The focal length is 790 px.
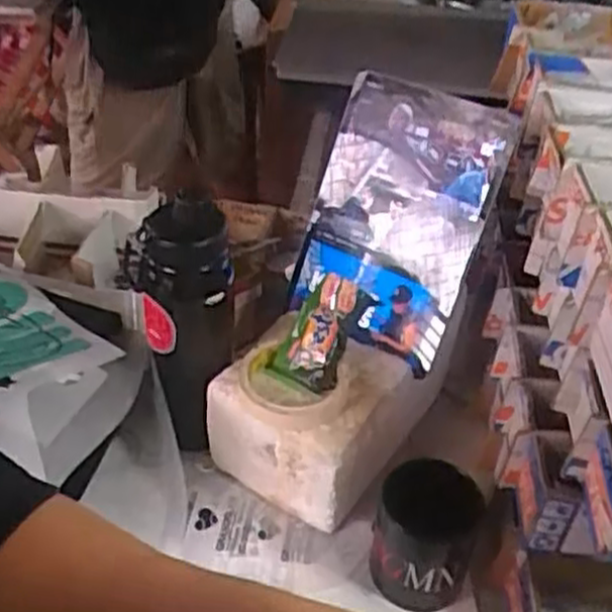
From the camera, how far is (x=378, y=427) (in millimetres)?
727

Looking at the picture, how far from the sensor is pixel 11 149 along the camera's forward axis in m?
2.120

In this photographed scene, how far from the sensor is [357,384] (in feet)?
2.346

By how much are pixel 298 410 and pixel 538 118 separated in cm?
34.2

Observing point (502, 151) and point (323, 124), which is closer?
point (502, 151)

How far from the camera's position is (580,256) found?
57.9 centimetres

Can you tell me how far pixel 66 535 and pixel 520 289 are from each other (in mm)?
566

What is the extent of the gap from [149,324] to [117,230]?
285mm

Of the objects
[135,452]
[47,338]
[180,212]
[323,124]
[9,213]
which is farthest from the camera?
[323,124]

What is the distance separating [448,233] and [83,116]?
44.75 inches

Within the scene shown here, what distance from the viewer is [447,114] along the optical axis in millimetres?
717

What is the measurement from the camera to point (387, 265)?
0.766 metres

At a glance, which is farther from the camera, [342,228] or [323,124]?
[323,124]

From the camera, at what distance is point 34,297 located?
75.3 centimetres

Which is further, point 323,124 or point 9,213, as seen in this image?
point 323,124

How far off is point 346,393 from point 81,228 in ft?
1.424

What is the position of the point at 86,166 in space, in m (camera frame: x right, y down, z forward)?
(-0.463, -0.295, 1.650)

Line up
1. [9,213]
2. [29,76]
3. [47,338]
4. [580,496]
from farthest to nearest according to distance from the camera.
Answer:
1. [29,76]
2. [9,213]
3. [47,338]
4. [580,496]

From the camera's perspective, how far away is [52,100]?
8.651 ft

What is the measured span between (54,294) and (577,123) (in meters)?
0.513

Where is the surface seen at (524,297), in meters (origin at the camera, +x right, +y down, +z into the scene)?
(0.210, -0.008, 0.762)

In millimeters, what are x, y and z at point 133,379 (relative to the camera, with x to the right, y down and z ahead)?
(-155, 66, 709)

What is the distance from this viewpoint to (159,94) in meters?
1.735
